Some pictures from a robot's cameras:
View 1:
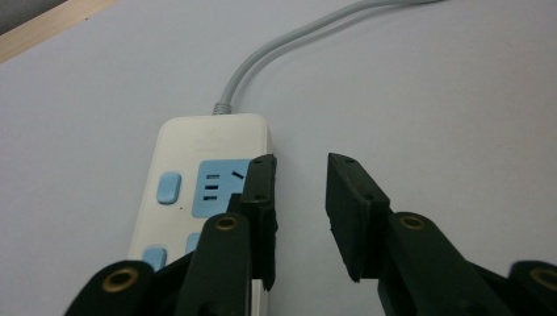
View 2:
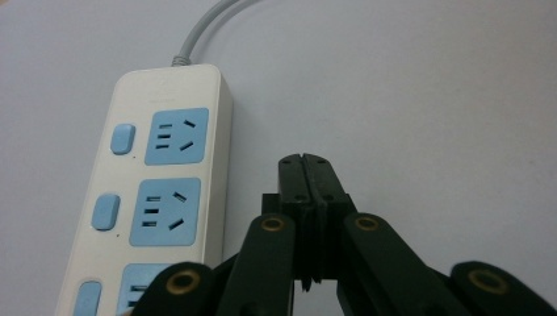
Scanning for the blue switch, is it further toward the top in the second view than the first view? yes
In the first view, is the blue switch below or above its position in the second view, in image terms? below
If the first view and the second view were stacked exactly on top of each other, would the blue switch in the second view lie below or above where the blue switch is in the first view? above
